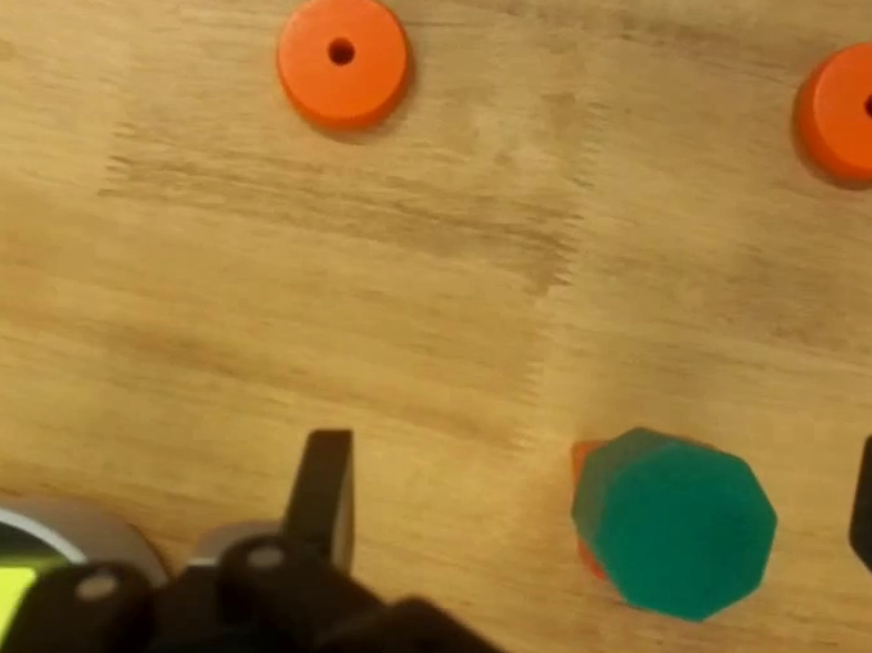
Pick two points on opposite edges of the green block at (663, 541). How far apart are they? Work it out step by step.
Real size ≈ 3.8 cm
Edges: (646, 609), (690, 440)
Apparent size = sqrt((690 - 646)^2 + (609 - 440)^2) = 175 px
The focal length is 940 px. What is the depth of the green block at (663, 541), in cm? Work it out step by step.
Depth = focal length * real size / apparent size = 940 * 3.8 / 175 = 20.4 cm
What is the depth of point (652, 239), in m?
0.27
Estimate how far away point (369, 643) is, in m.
0.09
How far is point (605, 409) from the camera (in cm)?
26.9
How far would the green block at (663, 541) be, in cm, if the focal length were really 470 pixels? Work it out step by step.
Depth = focal length * real size / apparent size = 470 * 3.8 / 175 = 10.2 cm
